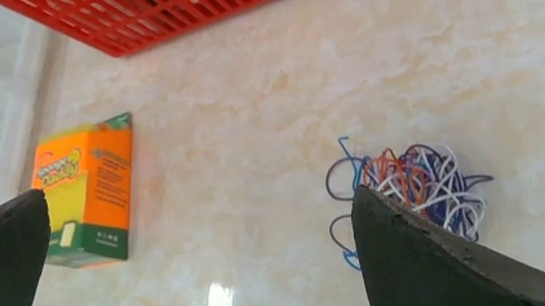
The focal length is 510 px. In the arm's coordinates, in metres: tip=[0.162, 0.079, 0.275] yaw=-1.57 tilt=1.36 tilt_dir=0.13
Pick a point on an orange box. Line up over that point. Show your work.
Orange box: at (80, 163)
Going straight down, the gripper lands at: (398, 299)
Error right in the picture ≈ -0.254 m
Error up in the picture ≈ 0.130 m
Picture right, in the arm's axes = (cos(yaw), sin(yaw)) = (cos(-1.57), sin(-1.57)) = (0.001, -1.000)
Picture up, in the arm's axes = (-sin(yaw), cos(yaw)) = (1.000, 0.001)
Move = error right · picture right + error up · picture up = -0.254 · (0.001, -1.000) + 0.130 · (1.000, 0.001) = (0.130, 0.254) m
Target = tip + move = (0.162, 0.079) + (0.130, 0.254) = (0.292, 0.333) m
Length of the move = √(0.130² + 0.254²) = 0.285 m
Lined up to begin with (within 0.02 m)? 0.285 ≥ 0.02, so no
